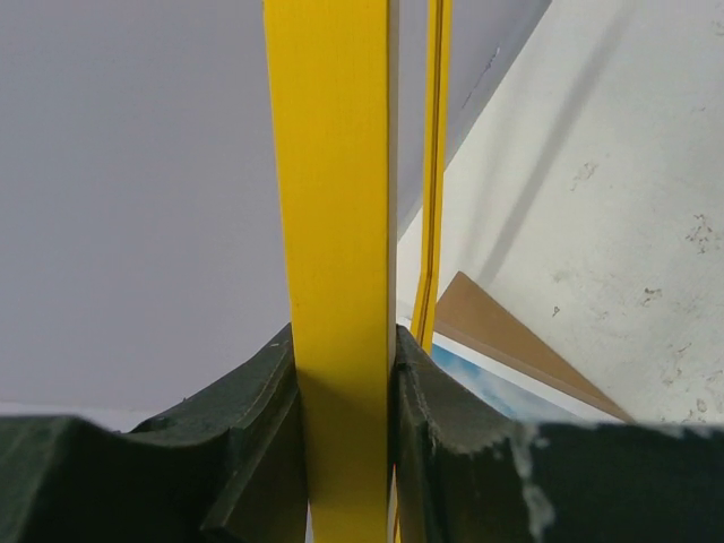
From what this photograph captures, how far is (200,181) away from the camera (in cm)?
61.1

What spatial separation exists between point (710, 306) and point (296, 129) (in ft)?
1.50

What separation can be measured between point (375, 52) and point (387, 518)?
0.328 feet

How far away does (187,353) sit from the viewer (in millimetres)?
742

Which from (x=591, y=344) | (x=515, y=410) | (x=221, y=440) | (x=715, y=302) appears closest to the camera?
(x=221, y=440)

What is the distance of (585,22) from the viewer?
59.8cm

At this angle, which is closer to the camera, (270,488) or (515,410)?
(270,488)

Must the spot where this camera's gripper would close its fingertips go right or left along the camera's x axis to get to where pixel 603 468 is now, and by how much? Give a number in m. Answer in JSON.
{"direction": "right", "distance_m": 0.019}

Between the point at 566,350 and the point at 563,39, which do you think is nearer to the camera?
the point at 566,350

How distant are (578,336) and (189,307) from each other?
1.678ft

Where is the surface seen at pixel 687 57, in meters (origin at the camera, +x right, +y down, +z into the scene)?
(0.329, -0.217, 0.488)

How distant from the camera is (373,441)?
0.11m

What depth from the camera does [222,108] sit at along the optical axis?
57.6cm

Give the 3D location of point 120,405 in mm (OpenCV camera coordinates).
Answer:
(-365, 203, 738)

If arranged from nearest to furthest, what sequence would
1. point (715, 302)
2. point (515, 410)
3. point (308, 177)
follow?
point (308, 177)
point (715, 302)
point (515, 410)

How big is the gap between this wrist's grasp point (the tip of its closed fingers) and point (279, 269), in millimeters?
600

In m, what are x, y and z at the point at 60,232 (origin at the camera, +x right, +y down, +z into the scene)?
(-0.350, -0.045, 0.570)

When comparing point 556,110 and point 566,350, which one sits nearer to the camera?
point 566,350

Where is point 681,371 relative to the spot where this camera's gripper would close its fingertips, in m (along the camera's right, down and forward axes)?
(0.281, 0.068, 0.268)

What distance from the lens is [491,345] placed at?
57.3 cm

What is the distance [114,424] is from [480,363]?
547mm

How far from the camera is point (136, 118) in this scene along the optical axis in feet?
1.77

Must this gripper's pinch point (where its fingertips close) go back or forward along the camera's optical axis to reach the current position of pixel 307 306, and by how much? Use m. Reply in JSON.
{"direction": "back", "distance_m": 0.052}

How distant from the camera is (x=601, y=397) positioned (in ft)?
1.51

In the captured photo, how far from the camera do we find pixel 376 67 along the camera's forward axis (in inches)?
3.13

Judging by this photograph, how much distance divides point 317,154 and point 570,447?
0.07m

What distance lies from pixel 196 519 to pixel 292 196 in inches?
2.12
